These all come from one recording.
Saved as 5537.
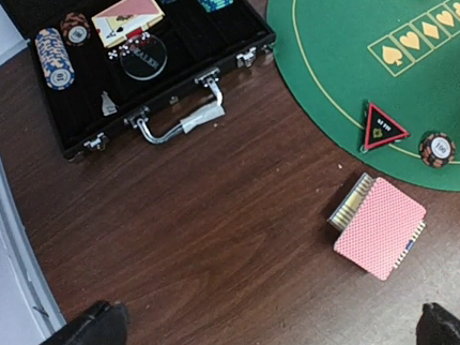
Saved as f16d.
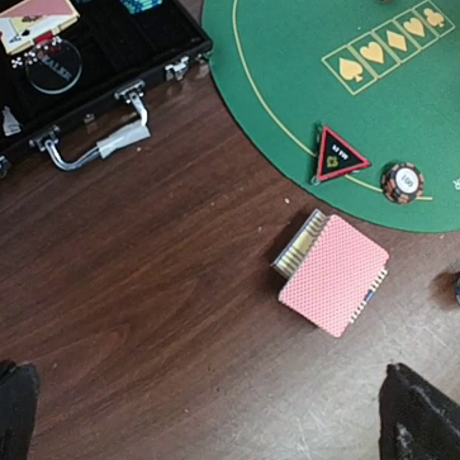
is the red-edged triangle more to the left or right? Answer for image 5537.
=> Right.
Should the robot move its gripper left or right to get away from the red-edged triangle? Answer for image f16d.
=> Left.
